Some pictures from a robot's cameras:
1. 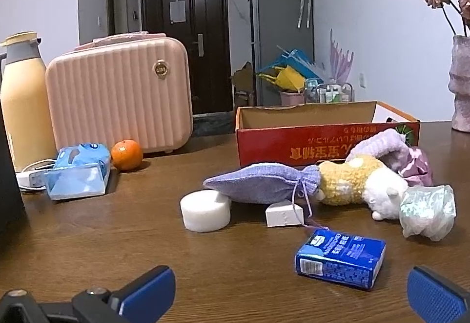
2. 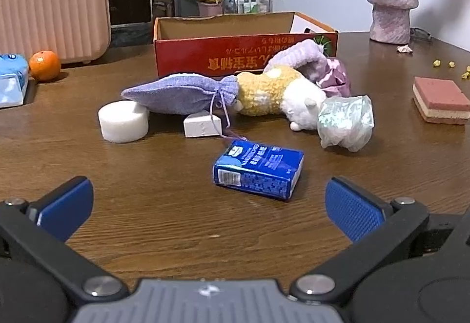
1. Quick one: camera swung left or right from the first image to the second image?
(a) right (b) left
(a)
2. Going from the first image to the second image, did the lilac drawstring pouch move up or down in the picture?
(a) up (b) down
(a)
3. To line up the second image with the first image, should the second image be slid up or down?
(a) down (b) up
(a)
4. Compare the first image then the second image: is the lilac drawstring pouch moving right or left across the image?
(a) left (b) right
(a)
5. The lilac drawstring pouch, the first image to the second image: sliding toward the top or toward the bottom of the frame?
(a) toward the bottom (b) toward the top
(b)
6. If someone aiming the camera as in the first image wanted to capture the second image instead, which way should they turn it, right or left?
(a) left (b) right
(b)
